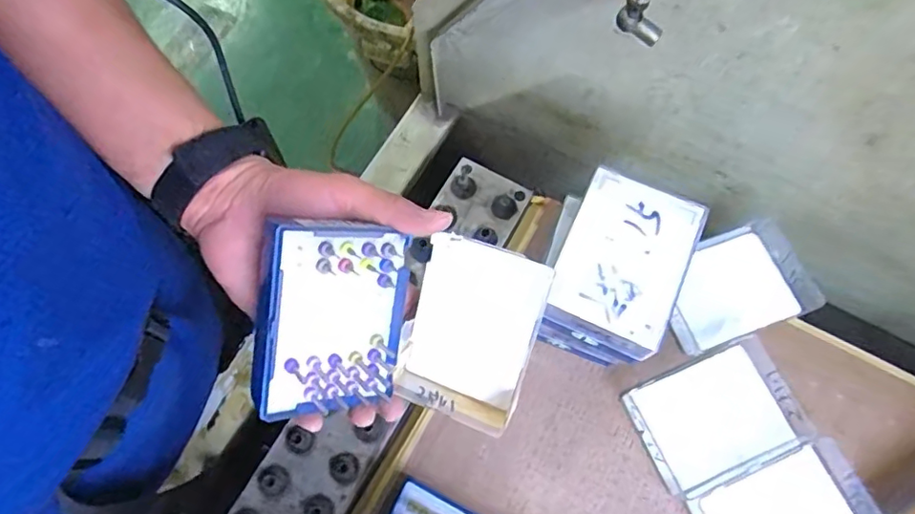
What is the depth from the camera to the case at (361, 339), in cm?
31.9
